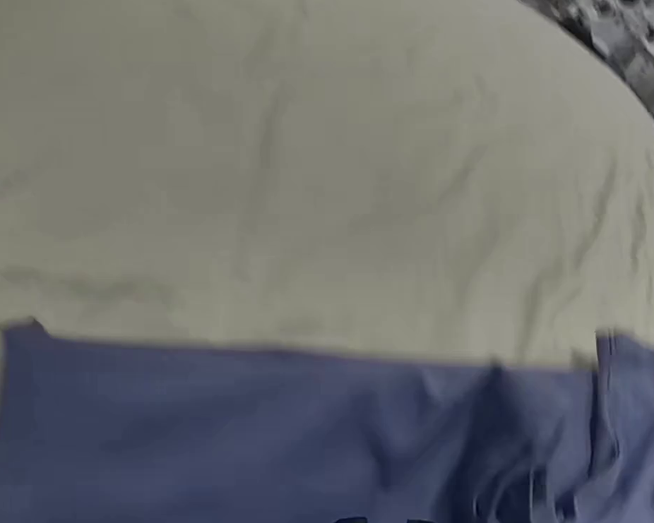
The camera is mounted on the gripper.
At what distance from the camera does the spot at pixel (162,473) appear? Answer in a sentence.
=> The distance from the camera to the spot at pixel (162,473) is 0.117 m.
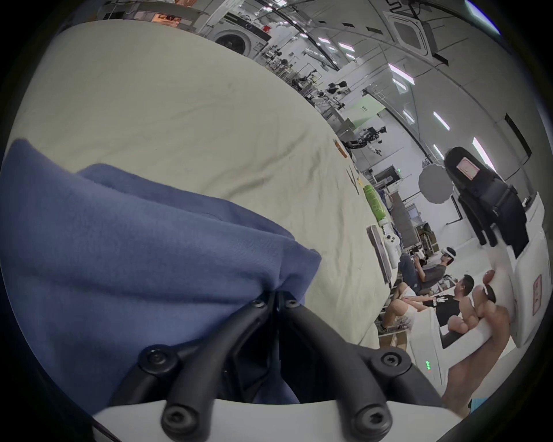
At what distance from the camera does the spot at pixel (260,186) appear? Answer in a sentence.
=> The distance from the camera to the spot at pixel (260,186) is 0.172 m.
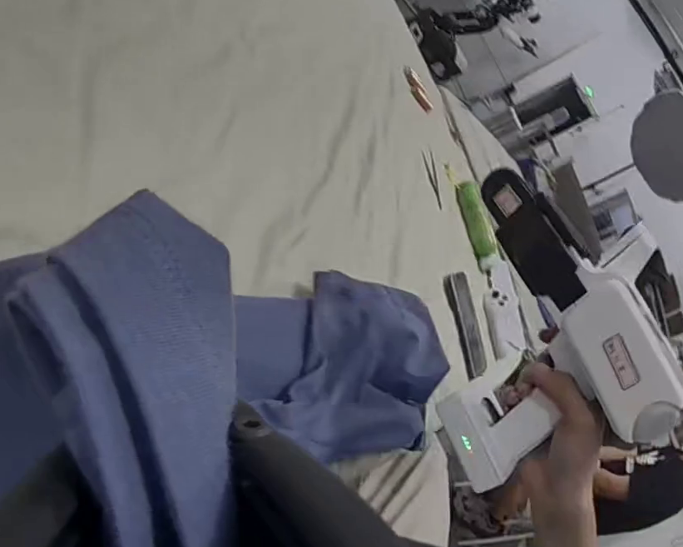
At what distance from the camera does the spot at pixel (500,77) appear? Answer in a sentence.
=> The distance from the camera to the spot at pixel (500,77) is 4.814 m.
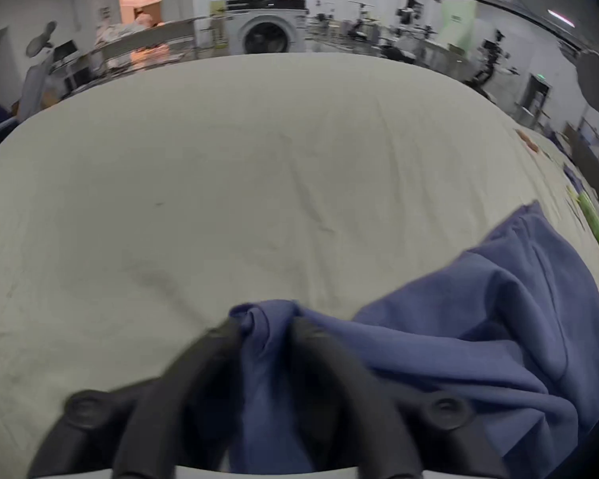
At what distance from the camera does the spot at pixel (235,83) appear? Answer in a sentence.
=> The distance from the camera to the spot at pixel (235,83) is 0.316 m.
